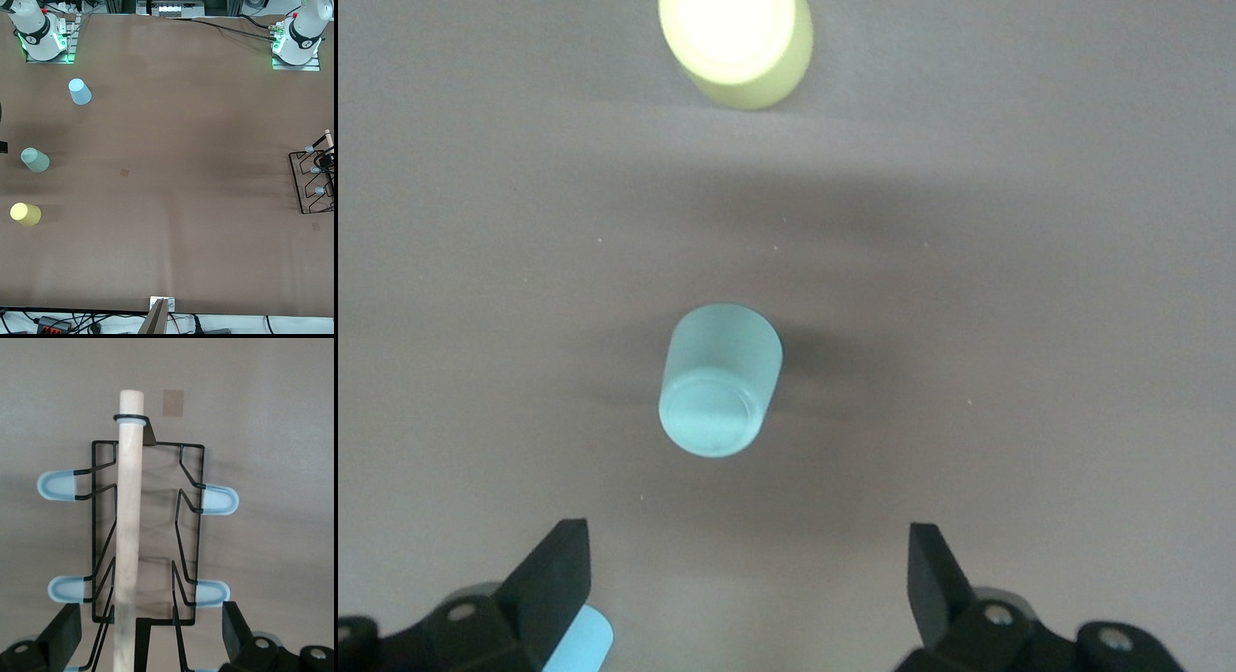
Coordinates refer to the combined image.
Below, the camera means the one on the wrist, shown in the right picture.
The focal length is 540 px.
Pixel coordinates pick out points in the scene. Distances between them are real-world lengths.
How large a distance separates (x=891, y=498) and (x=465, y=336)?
12.86 inches

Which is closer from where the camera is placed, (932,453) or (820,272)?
(820,272)

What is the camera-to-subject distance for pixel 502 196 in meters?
0.33

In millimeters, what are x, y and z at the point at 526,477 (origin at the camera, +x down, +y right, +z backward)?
(107, -202, -412)

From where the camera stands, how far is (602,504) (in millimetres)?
421

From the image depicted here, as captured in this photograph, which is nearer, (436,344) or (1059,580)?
(436,344)

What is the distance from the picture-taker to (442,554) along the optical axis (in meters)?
0.44

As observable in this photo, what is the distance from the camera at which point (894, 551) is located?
1.418 ft

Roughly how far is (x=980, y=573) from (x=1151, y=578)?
0.14 meters

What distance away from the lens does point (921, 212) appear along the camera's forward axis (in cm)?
33.1

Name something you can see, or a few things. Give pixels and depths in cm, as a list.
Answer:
- yellow cup (737, 48): 22.6 cm

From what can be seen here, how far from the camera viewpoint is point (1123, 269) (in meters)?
0.34

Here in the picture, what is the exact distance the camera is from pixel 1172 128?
0.31 metres

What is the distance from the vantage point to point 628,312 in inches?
14.18

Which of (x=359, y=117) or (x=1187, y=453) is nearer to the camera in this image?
(x=359, y=117)

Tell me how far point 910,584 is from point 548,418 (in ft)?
1.06

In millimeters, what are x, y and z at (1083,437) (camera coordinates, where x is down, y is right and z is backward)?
(72, 211, -388)

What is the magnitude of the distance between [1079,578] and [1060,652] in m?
0.41
